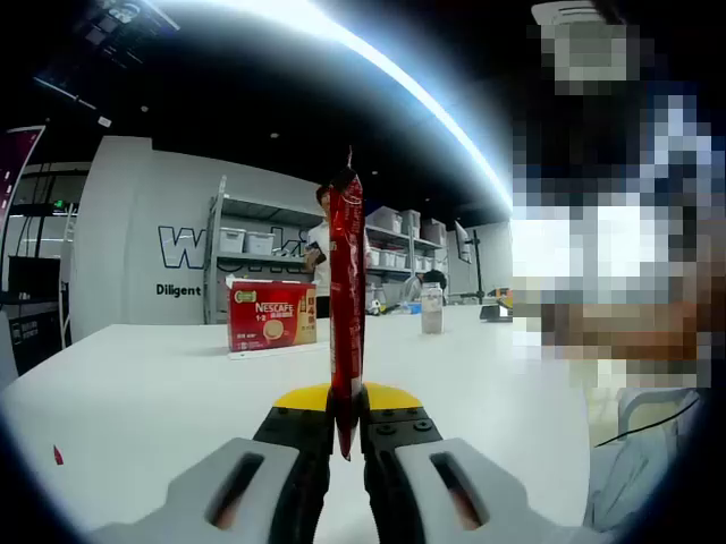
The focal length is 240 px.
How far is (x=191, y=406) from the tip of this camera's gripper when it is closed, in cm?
24.4

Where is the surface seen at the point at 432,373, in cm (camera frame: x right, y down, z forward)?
(13.4, 16.8, 36.5)

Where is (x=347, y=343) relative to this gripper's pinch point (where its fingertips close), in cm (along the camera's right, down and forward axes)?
(0.0, -2.3, -3.2)

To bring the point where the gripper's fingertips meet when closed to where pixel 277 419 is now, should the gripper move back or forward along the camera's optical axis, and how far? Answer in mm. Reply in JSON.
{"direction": "back", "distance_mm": 51}

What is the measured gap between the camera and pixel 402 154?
116.96 inches

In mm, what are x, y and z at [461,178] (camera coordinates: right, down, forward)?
(1858, -1660, 3590)

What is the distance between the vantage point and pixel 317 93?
5.916 ft

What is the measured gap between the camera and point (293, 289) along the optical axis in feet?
2.020

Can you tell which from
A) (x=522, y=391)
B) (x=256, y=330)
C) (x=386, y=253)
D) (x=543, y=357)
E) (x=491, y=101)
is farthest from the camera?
(x=386, y=253)

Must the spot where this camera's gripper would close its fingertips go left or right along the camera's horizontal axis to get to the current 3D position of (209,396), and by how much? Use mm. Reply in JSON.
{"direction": "left", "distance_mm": 195}

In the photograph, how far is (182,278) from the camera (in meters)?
2.114

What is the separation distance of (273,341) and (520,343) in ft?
2.028

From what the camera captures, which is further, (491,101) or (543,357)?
(491,101)

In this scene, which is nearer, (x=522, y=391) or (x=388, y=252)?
(x=522, y=391)

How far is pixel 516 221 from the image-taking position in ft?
13.710

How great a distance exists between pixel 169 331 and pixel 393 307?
125.6 cm

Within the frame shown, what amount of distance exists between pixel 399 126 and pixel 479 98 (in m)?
1.031

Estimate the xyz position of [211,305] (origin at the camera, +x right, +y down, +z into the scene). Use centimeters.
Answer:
(-123.5, 26.9, 180.5)

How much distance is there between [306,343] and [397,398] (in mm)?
579

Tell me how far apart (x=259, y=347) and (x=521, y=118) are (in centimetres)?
339.4

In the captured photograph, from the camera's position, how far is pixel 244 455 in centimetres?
5.0

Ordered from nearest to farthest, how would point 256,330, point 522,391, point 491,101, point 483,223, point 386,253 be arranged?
1. point 522,391
2. point 256,330
3. point 491,101
4. point 386,253
5. point 483,223

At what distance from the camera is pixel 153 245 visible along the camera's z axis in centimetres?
187.7

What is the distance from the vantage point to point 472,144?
2301mm

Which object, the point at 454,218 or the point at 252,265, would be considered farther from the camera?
the point at 454,218

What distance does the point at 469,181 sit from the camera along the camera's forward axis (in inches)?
145.23

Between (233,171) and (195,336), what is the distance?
263.4 cm
